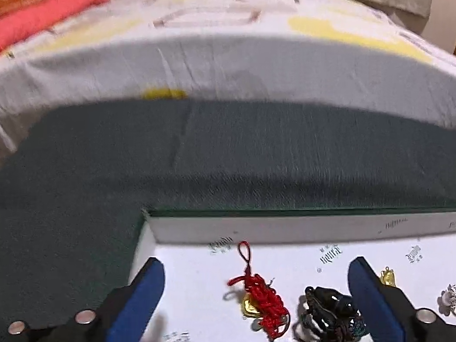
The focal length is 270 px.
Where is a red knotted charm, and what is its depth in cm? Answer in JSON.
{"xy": [264, 300], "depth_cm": 14.7}
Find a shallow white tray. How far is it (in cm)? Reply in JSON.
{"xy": [323, 226], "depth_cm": 17.6}
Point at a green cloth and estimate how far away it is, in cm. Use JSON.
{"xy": [126, 171], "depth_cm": 23.3}
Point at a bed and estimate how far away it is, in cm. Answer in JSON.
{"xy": [214, 53], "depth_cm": 35.6}
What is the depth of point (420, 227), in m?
0.18
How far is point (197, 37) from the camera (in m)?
0.35
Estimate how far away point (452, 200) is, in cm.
24.5
